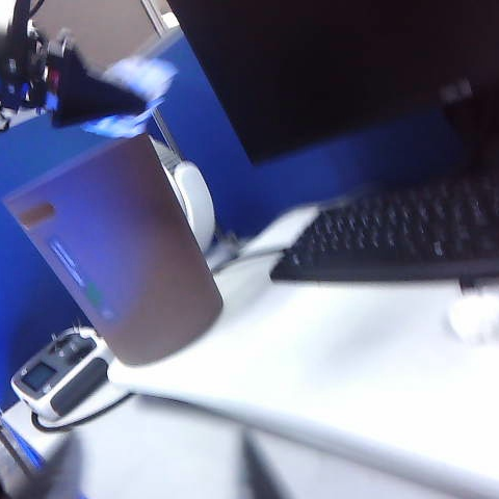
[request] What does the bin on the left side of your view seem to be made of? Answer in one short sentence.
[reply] The bin seems to be made of plastic.
[request] Of the item at <62, 379> and the pink trash can at <125, 261>, which one is farther from the camera?
[reply] the item at <62, 379>
[request] wondering how long the pink trash can at <125, 261> is
Answer in cm.
[reply] 25.4 cm
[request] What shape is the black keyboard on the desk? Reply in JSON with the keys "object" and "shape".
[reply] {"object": "keyboard", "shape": "rectangular"}
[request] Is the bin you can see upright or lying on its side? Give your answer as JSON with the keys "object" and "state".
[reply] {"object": "bin", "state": "upright"}
